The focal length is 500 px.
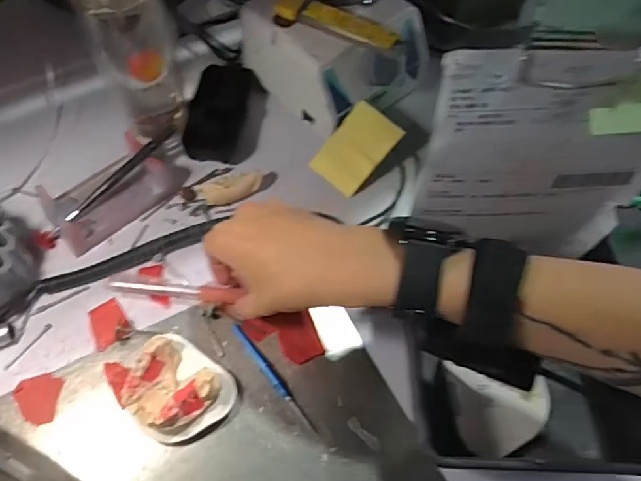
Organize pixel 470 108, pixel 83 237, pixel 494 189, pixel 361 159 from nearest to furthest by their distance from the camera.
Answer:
pixel 470 108 → pixel 494 189 → pixel 83 237 → pixel 361 159

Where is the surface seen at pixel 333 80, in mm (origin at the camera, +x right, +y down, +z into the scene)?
(11, -139, 436)

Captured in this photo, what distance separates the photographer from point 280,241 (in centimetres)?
30.6

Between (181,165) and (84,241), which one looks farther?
(181,165)

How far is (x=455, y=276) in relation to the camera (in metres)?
0.273

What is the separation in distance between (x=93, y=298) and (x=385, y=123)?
0.951ft

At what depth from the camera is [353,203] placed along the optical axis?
45.5 cm

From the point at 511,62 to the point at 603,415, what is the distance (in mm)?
251

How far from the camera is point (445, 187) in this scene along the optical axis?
13.68 inches

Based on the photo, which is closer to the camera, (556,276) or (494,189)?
(556,276)

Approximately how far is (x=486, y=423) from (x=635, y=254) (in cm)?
19.2

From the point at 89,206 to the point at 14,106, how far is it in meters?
0.208

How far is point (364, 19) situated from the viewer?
44.5 cm

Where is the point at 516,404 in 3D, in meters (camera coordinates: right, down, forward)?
(0.135, 0.114, 0.362)

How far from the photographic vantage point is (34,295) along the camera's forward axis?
0.392 metres

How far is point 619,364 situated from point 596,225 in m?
0.152

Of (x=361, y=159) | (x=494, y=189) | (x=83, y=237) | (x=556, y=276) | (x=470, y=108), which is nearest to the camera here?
(x=556, y=276)

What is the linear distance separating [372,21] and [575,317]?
305 millimetres

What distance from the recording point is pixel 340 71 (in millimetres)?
436

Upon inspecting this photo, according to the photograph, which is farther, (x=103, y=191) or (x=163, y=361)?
(x=103, y=191)

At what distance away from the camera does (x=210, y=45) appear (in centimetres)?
53.8

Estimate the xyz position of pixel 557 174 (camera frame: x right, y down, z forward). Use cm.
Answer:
(15.1, -4.3, 33.7)

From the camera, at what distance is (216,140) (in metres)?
0.457
